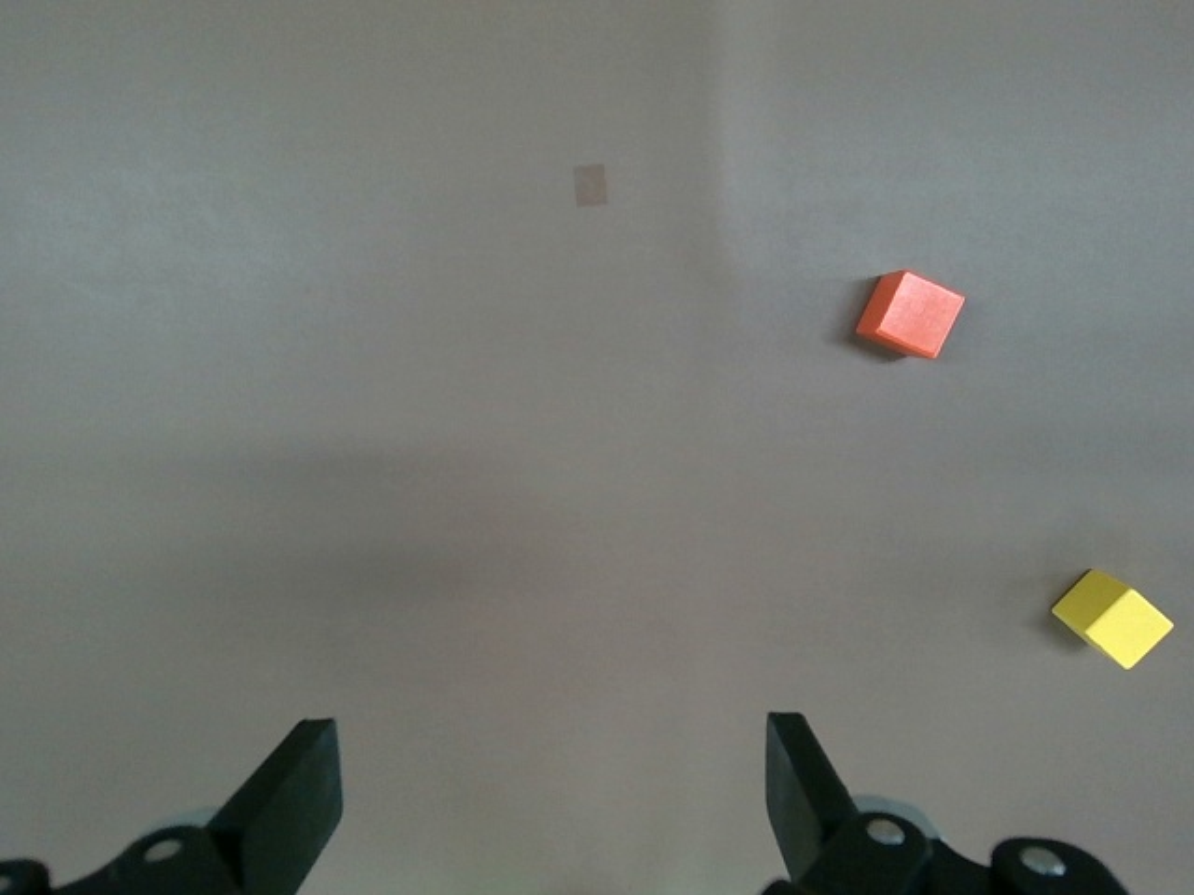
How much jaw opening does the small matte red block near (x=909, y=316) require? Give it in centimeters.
Around 6.1 centimeters across.
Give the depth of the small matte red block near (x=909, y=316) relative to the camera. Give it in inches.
The camera is 20.4 inches from the small matte red block near (x=909, y=316).
